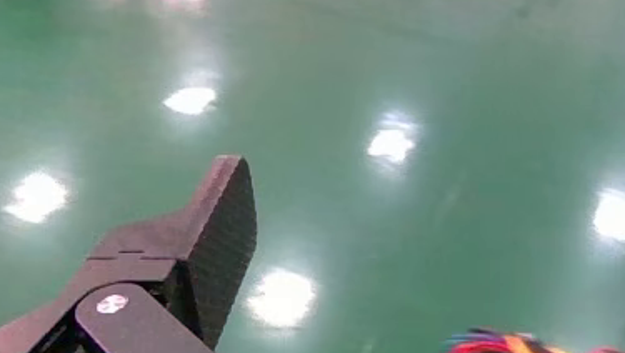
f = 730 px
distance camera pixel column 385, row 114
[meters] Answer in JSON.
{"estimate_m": 2.2}
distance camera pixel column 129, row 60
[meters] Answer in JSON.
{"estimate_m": 2.4}
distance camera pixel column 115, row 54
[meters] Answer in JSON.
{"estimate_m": 2.5}
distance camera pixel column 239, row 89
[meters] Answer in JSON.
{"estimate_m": 2.3}
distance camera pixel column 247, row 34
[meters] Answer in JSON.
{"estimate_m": 2.6}
